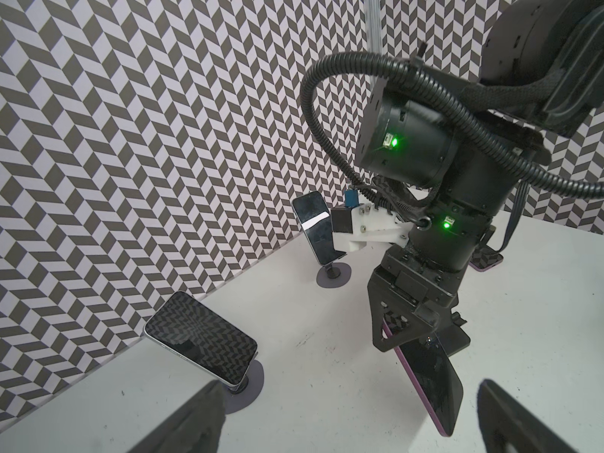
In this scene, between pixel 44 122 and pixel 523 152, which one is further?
pixel 44 122

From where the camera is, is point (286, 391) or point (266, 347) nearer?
point (286, 391)

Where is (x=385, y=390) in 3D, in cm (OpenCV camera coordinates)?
(12.7, 23.2, 35.1)

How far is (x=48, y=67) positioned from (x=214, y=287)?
17.98 inches

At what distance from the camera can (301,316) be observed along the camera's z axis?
1.685 feet

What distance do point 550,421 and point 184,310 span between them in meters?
0.509

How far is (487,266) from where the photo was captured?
470 mm

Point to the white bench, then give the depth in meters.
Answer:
(270, 306), 0.560 meters

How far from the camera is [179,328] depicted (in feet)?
1.229

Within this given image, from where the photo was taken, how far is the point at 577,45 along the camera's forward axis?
11.7 centimetres

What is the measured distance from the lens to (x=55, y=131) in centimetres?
48.6

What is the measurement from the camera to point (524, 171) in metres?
0.137

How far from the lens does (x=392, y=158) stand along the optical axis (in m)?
0.171

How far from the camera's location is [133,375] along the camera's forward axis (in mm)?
520

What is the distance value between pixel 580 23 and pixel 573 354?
0.424 m

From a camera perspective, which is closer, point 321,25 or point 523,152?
point 523,152

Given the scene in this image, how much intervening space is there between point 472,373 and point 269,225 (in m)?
0.585

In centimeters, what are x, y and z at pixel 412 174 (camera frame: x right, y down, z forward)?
(8.2, -3.5, 17.6)
